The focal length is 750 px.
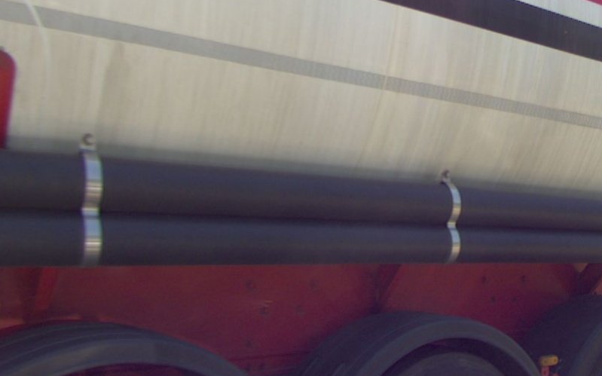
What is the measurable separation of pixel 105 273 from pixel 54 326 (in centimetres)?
25

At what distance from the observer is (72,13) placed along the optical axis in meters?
2.21

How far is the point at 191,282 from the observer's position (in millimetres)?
2908

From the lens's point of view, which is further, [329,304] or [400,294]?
[400,294]

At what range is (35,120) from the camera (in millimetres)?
2397

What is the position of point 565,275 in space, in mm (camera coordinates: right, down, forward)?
(1477, 467, 4001)

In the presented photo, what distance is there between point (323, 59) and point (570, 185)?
1724 millimetres

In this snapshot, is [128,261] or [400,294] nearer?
[128,261]

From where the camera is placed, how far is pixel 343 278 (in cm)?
327

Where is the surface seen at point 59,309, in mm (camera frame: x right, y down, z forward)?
(-797, 399, 2691)

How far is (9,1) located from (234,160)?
34.7 inches

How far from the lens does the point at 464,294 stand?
3.63 meters

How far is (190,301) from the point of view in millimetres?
2807

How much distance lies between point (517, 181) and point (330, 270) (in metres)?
1.01

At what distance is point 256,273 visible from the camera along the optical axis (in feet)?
9.95

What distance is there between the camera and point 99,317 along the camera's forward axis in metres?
2.69

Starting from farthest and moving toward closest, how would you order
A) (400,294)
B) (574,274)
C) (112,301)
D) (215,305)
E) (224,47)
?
(574,274), (400,294), (215,305), (112,301), (224,47)

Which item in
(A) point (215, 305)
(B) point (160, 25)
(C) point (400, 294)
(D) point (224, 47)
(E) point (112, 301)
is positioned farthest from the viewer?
(C) point (400, 294)

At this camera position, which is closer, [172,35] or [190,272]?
[172,35]

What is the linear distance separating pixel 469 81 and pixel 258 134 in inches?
34.2

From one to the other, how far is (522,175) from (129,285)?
1.85 m

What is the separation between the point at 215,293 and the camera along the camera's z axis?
295 centimetres

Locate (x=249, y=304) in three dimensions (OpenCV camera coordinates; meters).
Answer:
(-0.20, 0.45, 3.03)
